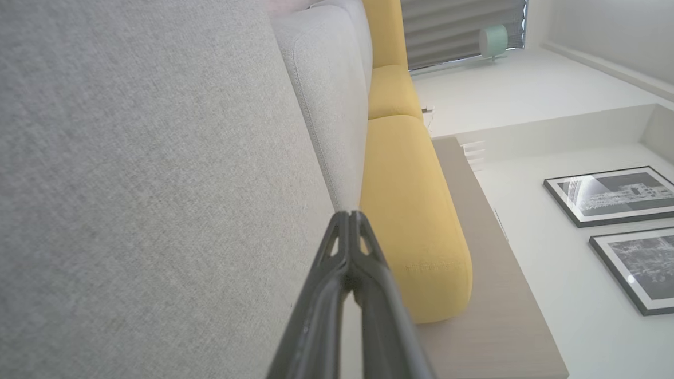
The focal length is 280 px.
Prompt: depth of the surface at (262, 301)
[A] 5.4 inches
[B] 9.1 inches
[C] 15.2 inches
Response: B

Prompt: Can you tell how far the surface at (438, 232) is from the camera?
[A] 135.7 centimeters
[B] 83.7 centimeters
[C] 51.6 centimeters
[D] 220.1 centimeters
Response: B

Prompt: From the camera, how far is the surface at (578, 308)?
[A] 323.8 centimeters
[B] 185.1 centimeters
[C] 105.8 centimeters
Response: C

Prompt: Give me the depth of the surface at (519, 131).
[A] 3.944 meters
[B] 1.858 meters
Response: B

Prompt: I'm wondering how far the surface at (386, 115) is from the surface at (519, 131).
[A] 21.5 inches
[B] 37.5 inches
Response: B

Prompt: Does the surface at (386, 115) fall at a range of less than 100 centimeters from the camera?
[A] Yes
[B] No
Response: B

